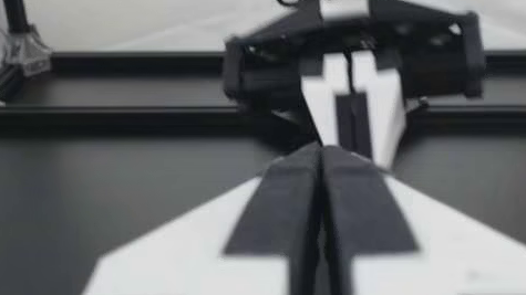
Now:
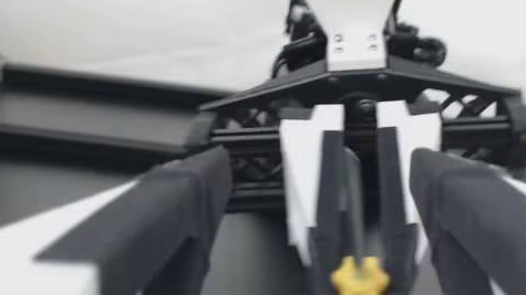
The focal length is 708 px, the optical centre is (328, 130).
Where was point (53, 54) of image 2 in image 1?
[91, 38]
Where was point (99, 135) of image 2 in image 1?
[144, 106]
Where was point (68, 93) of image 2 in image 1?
[110, 72]
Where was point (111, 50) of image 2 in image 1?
[141, 27]
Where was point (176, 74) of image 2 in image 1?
[203, 41]
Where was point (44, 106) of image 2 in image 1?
[92, 87]
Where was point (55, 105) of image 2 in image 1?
[102, 84]
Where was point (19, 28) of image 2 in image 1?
[57, 19]
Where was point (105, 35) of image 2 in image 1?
[134, 15]
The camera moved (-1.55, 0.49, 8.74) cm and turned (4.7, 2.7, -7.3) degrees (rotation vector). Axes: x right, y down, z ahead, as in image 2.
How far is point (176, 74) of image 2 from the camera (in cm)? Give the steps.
Match in image 1: (203, 41)
Lens distortion: small
With the camera's turn undone = (203, 41) rotated by (-4.7, -2.7, 7.3) degrees = (178, 82)
Parallax in y = 82 - 74 = 8 px, too small to triangulate
Estimated depth: about 94.2 cm
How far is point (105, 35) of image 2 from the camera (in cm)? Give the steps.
Match in image 1: (134, 15)
Lens distortion: small
With the camera's turn undone = (134, 15) rotated by (-4.7, -2.7, 7.3) degrees = (113, 47)
Parallax in y = 47 - 35 = 12 px
Pixels from centre = 47 - 130 = -83 px
Depth = (focal length * move down - pixels from centre * move ahead) / parallax = (708 * 0.49 - (-83) * 8.74) / 12 = (346.92 - (-725.42)) / 12 = 1072.34 / 12 = 89.4 cm
